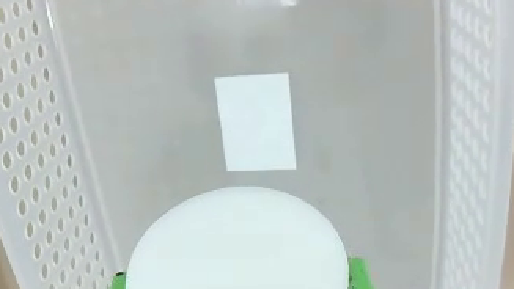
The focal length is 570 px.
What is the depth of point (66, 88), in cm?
28.6
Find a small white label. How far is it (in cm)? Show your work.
Position in the image: (255, 102)
Edges: (251, 76), (259, 170)
Size in the image = √((259 - 251)² + (170 - 76)²) = 94 px
Real size ≈ 4.9 cm
Distance = focal length · real size / size in the image = 570 · 4.9 / 94 = 29.7 cm
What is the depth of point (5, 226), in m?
0.241
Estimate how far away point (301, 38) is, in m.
0.259
